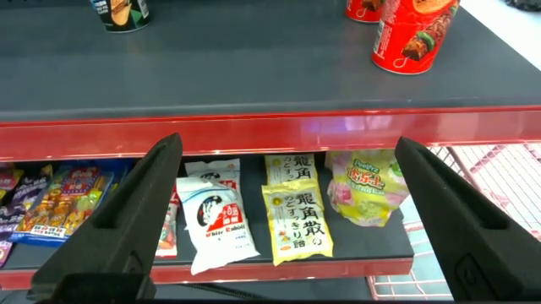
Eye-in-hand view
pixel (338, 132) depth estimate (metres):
0.24
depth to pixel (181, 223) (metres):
0.53
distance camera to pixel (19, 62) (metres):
0.30
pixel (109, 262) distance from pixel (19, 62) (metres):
0.35
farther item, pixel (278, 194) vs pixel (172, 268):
pixel (278, 194)
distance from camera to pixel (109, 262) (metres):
0.07
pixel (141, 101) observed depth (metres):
0.24
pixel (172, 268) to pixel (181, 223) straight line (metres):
0.08
